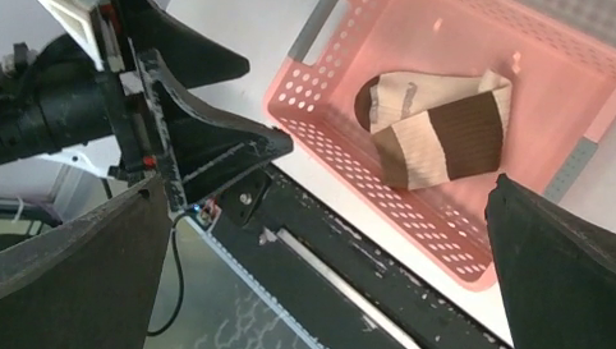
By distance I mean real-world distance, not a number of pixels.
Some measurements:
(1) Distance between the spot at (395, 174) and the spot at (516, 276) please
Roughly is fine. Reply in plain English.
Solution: A straight line from the spot at (395, 174) to the spot at (516, 276) would be 17 in long.
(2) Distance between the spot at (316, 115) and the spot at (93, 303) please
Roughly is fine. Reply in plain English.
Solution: A straight line from the spot at (316, 115) to the spot at (93, 303) would be 21 in long.
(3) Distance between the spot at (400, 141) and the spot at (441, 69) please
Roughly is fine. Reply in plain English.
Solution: A straight line from the spot at (400, 141) to the spot at (441, 69) would be 3 in long.
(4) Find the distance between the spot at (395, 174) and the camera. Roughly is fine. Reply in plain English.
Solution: The camera sees the spot at (395, 174) at a depth of 22 in.
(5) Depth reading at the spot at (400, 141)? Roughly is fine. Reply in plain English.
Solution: In this image, the depth of the spot at (400, 141) is roughly 22 in.
